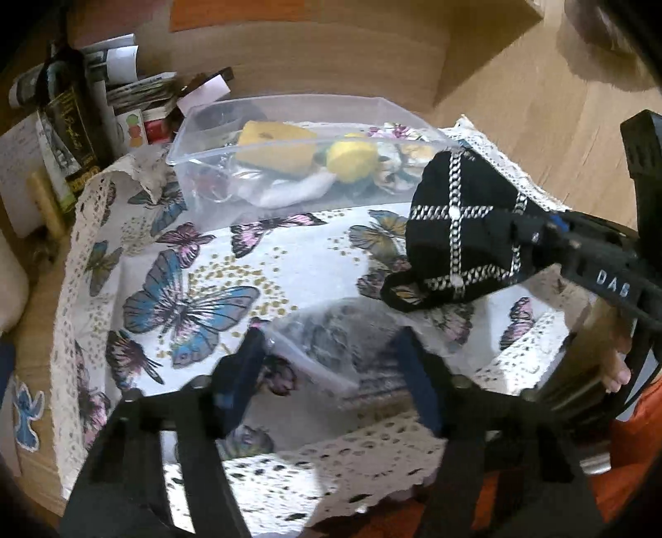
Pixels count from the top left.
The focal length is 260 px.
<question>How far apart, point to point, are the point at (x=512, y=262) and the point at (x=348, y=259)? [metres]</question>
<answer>0.120 m.</answer>
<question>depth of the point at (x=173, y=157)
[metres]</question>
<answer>0.138 m.</answer>
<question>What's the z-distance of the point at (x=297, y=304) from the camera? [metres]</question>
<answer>0.161 m.</answer>
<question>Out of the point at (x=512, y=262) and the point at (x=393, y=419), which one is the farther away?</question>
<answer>The point at (x=512, y=262).</answer>
